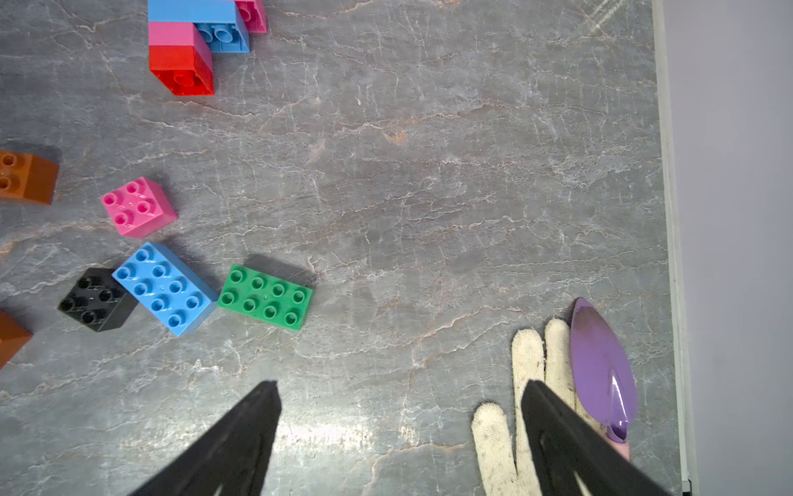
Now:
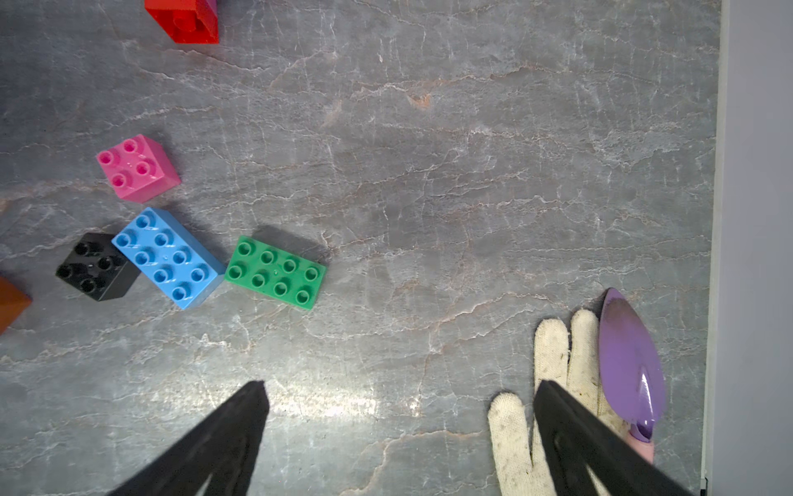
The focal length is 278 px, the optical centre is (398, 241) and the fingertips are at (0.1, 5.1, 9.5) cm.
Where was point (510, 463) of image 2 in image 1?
[495, 473]
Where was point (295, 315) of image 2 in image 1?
[285, 337]
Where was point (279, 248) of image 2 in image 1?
[268, 274]
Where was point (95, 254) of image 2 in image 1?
[96, 287]
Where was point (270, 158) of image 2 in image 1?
[260, 193]
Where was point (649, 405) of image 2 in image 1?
[621, 406]
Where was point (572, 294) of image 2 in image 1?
[544, 305]
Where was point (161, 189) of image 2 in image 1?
[159, 225]
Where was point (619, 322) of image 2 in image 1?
[588, 329]
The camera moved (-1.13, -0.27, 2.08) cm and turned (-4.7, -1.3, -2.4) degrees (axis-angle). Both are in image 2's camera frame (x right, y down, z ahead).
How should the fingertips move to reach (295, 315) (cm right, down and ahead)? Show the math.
Match in image 1: (285, 337)
Lens distortion: small
Without the rotation = (285, 337) rotated by (4.7, 1.3, 2.4) degrees = (292, 307)
Parallax in y = 307 - 315 = -8 px, too small to triangulate
Depth by eye ≈ 21.8 cm
Right of the camera ≈ -8.1 cm
Down from the camera ≈ 5.4 cm
Offset = (right, down, depth) - fingertips = (-8.1, 5.4, 21.8) - (0.1, 5.1, 9.5) = (-8.2, 0.3, 12.3) cm
Between the fingers? no
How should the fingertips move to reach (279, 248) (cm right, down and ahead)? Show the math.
Match in image 1: (268, 274)
Lens distortion: small
Without the rotation = (268, 274) rotated by (4.7, 1.3, 2.4) degrees = (276, 246)
Parallax in x = 276 - 279 = -3 px, too small to triangulate
Depth by eye ≈ 20.0 cm
Right of the camera = (x - centre x) * depth / focal length = (279 - 398) * 20.0 / 278 = -8.6 cm
Down from the camera = (y - centre y) * depth / focal length = (248 - 241) * 20.0 / 278 = 0.5 cm
Offset = (right, down, depth) - fingertips = (-8.6, 0.5, 20.0) - (0.1, 5.1, 9.5) = (-8.7, -4.6, 10.5) cm
Between the fingers? no
